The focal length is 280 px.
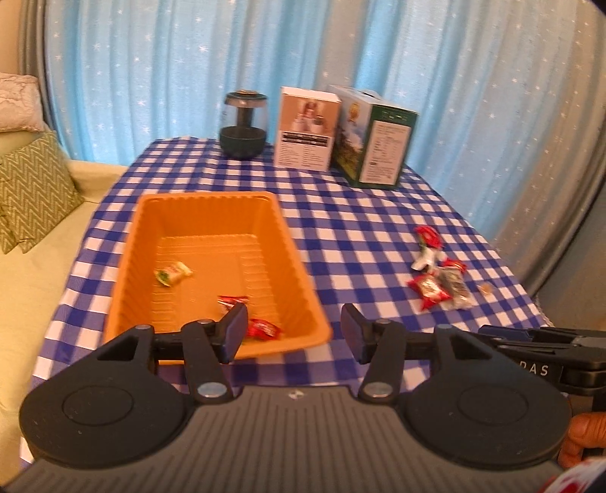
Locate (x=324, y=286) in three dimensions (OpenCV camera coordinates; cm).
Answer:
(4.1, 6.5, 39.6)

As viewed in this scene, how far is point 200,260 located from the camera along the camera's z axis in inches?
15.50

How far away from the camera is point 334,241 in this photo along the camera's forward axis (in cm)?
47.7

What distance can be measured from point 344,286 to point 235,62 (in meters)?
0.799

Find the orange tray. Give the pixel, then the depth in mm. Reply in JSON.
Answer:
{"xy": [303, 281], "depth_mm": 311}

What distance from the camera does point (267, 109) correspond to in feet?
2.169

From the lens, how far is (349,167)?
25.76 inches

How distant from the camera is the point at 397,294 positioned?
0.403m

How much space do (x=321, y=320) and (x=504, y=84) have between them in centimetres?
102.4

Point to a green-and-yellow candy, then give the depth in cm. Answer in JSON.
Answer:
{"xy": [172, 271], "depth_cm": 35.2}

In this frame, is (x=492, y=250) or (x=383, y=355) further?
(x=492, y=250)

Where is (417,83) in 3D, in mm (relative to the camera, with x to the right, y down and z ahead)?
(387, -496, 741)

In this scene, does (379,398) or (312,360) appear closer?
(379,398)

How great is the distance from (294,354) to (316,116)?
51.6 centimetres

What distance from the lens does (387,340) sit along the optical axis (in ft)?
0.279

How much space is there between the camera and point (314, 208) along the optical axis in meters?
0.546

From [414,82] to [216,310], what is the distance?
2.812ft

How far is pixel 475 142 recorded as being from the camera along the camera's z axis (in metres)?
0.836

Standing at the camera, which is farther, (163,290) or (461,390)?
(163,290)
